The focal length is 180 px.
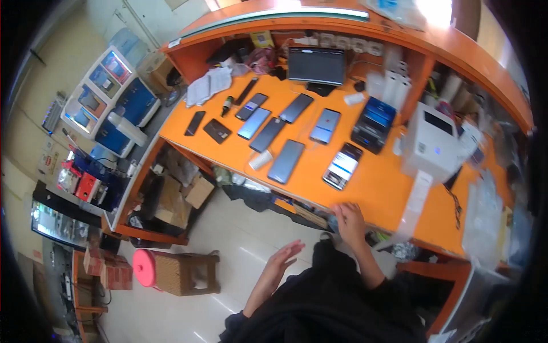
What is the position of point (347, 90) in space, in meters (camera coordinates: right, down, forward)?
(0.341, -0.349, 0.669)

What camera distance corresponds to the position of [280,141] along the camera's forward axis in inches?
26.05

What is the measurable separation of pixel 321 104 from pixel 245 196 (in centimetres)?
91.6

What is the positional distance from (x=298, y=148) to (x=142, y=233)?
143.4 cm

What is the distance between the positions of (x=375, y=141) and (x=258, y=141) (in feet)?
1.423

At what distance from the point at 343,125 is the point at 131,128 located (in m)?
1.375

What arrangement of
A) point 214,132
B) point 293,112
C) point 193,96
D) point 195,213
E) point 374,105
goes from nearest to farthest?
point 374,105 → point 293,112 → point 214,132 → point 193,96 → point 195,213

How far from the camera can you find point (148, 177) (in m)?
1.232

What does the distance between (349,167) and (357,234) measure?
9.90 inches

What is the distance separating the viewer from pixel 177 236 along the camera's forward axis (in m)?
1.348

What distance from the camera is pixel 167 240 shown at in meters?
1.276

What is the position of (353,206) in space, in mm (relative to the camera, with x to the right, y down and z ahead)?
(210, 91, 405)

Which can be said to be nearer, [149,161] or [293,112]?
[293,112]

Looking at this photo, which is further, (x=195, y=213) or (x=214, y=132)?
(x=195, y=213)

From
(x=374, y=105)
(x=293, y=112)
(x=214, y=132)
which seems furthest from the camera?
(x=214, y=132)

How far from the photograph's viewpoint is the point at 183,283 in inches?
36.08

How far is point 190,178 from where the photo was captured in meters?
1.384

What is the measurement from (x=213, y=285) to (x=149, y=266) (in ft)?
1.781

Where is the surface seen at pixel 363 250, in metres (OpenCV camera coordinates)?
(0.213, 0.183, 0.333)

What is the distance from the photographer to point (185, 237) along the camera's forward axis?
56.88 inches

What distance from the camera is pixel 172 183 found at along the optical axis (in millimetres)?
1276

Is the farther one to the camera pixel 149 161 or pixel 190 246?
pixel 190 246

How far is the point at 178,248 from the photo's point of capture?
1465 mm
